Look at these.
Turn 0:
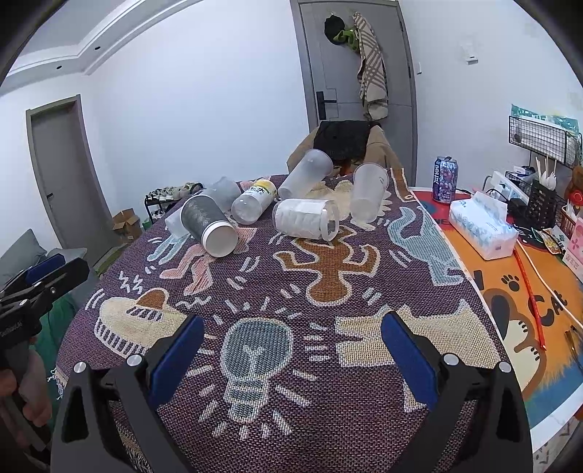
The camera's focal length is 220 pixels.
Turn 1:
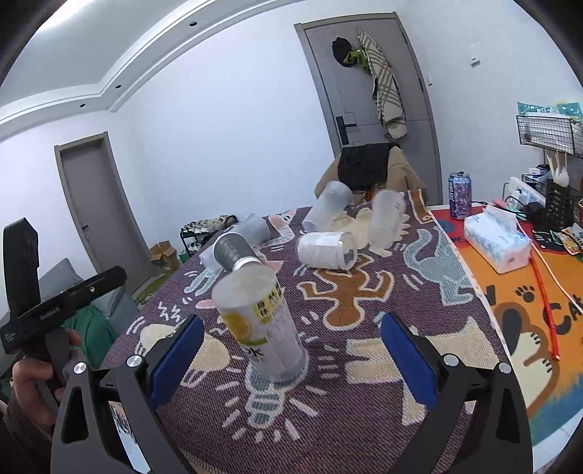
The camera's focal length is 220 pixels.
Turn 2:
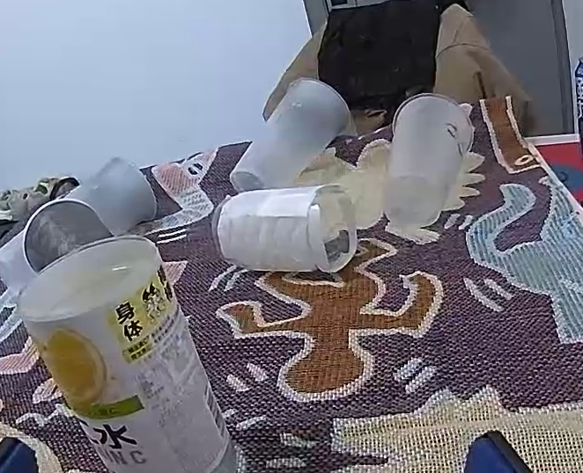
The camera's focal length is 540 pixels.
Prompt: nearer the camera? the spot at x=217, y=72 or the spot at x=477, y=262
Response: the spot at x=477, y=262

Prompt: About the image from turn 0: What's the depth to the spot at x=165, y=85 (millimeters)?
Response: 1370 mm

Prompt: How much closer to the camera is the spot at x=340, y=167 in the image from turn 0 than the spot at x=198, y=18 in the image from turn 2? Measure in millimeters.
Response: 762 mm

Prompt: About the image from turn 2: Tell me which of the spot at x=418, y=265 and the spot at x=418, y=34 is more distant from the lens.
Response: the spot at x=418, y=34

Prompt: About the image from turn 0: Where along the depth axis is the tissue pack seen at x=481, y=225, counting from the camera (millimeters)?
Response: 278 mm

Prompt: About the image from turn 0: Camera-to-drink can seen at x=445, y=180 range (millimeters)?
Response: 426 mm

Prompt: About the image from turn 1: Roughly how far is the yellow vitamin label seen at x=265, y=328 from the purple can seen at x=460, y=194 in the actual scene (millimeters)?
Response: 523 mm

